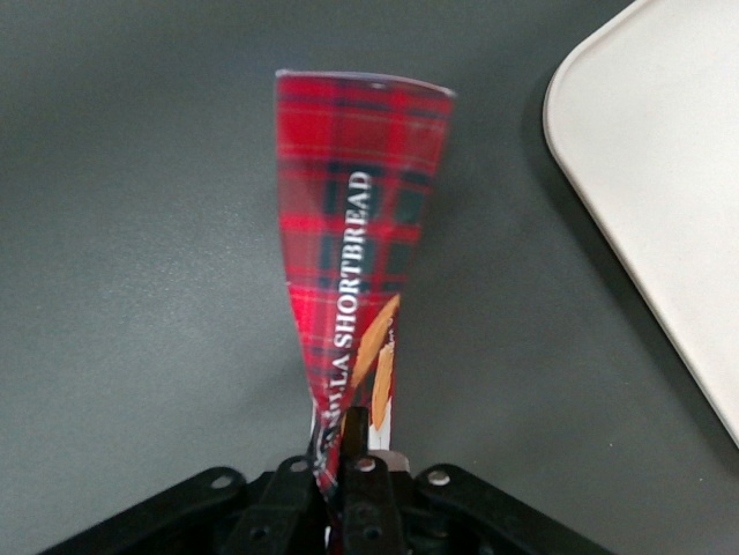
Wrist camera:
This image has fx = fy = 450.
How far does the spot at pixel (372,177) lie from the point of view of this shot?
11.0 centimetres
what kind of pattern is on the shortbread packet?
it has a red and dark tartan check pattern.
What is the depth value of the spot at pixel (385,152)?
10.9 centimetres
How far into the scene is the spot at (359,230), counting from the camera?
11.2 centimetres
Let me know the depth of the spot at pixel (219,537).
10.6 centimetres
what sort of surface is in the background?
a plain dark grey surface
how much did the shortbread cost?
can't tell from the photo
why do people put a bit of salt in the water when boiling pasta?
it seasons the pasta while it cooks so it tastes better.
